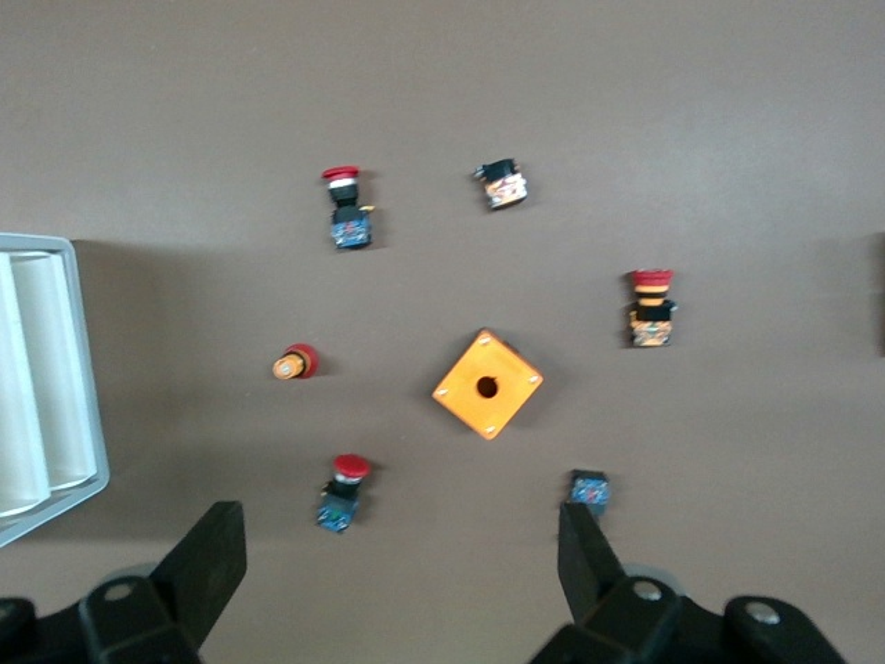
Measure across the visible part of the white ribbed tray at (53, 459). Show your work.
Actual size ~ 28.9 cm
Opposite edges: (54, 238), (54, 516)
Apparent size = 516 - 238 = 278 px
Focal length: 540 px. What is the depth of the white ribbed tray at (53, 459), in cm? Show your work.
Distance from the camera = focal length * actual size / apparent size = 540 * 28.9 / 278 = 56.1 cm
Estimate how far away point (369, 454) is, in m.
0.591
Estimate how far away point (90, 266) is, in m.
0.588
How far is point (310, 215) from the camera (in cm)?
56.1
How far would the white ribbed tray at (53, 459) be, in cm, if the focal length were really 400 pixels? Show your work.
Distance from the camera = focal length * actual size / apparent size = 400 * 28.9 / 278 = 41.6 cm
